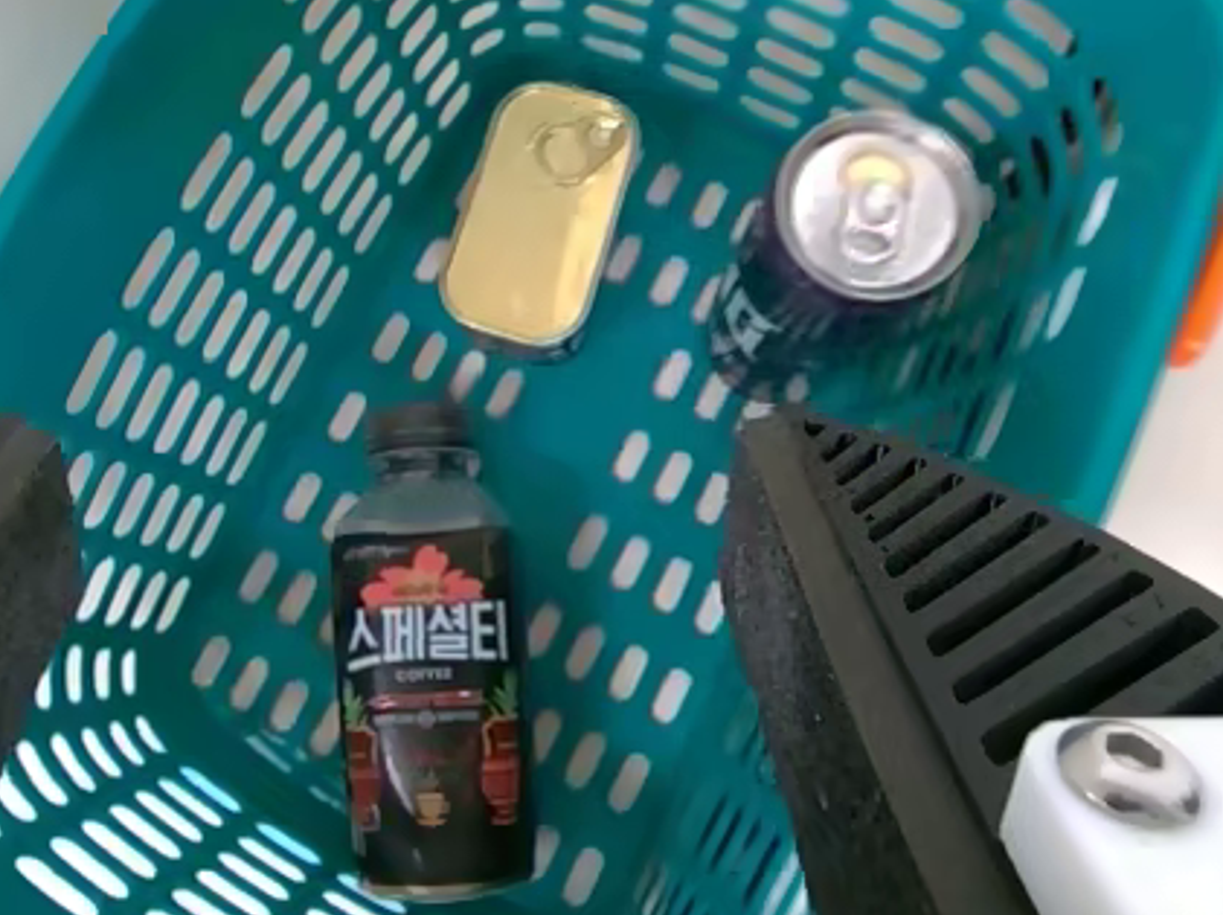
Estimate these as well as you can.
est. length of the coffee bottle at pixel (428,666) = 158 millimeters
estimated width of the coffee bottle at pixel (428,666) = 59 millimeters
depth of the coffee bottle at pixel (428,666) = 368 millimeters
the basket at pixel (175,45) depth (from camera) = 297 millimeters
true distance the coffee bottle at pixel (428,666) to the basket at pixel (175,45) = 207 millimeters
